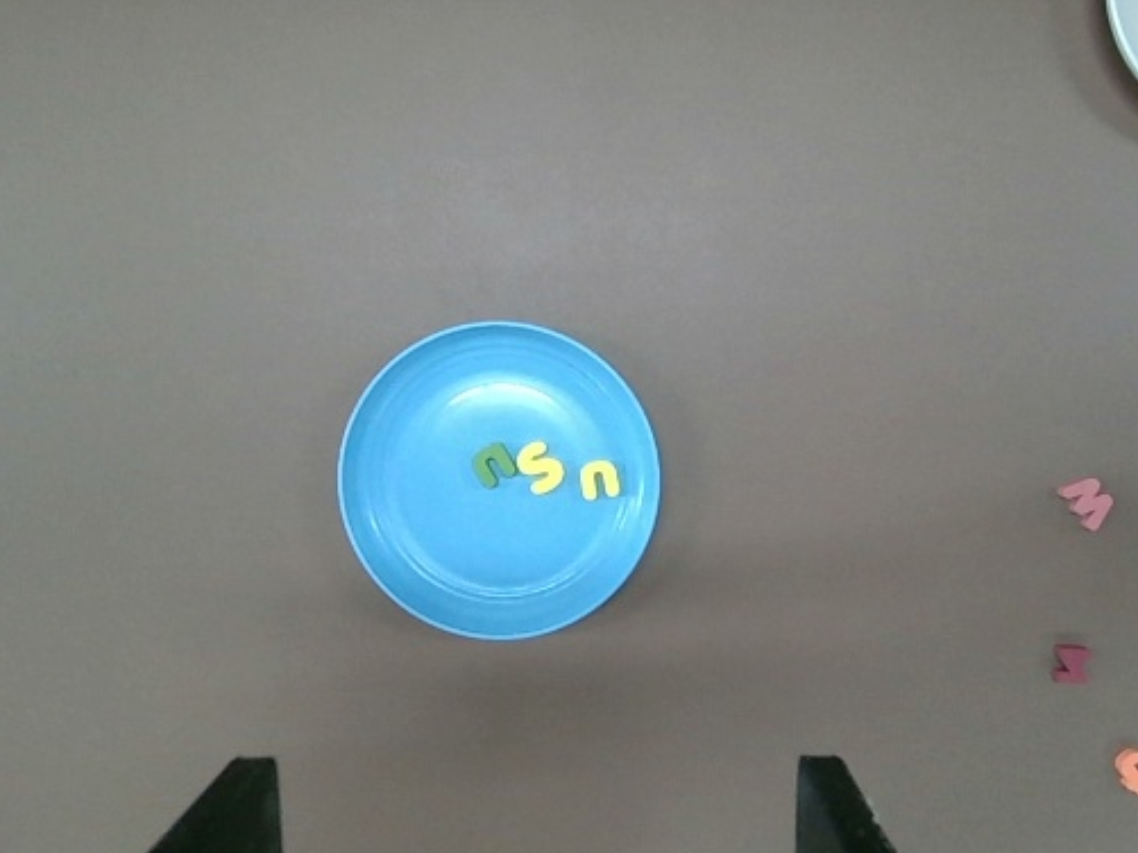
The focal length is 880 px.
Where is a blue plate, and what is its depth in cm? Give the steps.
Position in the image: (502, 461)
Edges: (341, 480), (658, 480)
Span in the image = 658 - 341 = 317 px
True span ≈ 19.6 cm
Distance = focal length × true span / span in the image = 880 × 19.6 / 317 = 54.4 cm
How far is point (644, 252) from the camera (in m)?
0.557
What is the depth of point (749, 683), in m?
0.581
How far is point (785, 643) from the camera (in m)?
0.579
